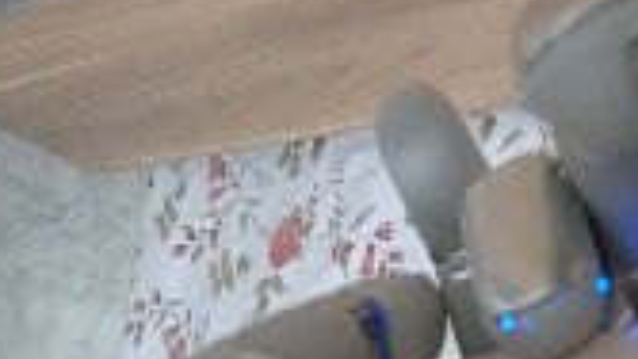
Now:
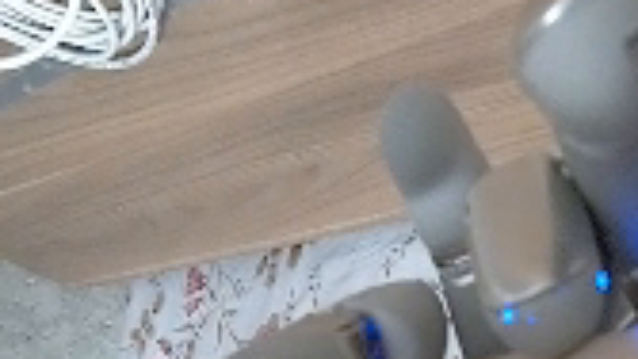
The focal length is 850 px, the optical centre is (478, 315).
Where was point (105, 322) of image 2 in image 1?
[126, 206]
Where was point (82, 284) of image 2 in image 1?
[103, 168]
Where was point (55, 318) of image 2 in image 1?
[78, 200]
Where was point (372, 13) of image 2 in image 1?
out of view
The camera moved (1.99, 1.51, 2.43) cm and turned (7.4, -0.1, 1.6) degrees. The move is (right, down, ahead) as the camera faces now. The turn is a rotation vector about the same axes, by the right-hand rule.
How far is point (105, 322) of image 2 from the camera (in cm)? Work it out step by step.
Same point in image 1: (126, 206)
Lens distortion: small, but non-square pixels can throw off triangulation
Depth: about 101.9 cm
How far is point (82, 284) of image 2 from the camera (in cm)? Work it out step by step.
Same point in image 1: (103, 168)
Lens distortion: small, but non-square pixels can throw off triangulation
Depth: about 100.4 cm
